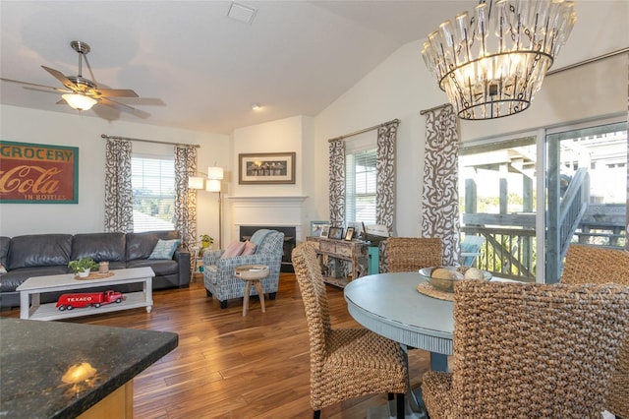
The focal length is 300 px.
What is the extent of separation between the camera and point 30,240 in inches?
165

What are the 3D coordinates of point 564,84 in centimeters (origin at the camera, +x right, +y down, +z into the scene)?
(211, -106, 252)

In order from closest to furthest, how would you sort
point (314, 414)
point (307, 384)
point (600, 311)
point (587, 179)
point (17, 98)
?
point (600, 311)
point (314, 414)
point (307, 384)
point (587, 179)
point (17, 98)

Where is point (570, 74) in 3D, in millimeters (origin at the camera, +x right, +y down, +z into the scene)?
(2113, -1115, 2471)

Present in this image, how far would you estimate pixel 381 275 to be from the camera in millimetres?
2041

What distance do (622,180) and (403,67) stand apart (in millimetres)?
2645

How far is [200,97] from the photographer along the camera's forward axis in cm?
459

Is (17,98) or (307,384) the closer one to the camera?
(307,384)

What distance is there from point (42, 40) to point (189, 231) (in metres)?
3.38

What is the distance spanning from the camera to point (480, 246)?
335cm

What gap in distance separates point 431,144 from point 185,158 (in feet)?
14.4

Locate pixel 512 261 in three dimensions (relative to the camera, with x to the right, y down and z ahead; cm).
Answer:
(203, 53, 307)

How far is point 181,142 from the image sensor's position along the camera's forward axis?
5.75 m

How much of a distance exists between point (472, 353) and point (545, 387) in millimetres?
214

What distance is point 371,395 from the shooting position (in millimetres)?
2016

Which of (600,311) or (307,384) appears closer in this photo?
(600,311)

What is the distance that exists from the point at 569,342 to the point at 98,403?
1137 millimetres

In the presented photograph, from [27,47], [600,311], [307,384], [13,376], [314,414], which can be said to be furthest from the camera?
[27,47]

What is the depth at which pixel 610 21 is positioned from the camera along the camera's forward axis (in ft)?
7.38

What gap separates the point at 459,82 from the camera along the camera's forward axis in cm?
160

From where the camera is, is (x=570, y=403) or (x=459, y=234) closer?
(x=570, y=403)

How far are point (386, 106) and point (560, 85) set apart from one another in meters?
2.06

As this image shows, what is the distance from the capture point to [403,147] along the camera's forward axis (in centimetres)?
403
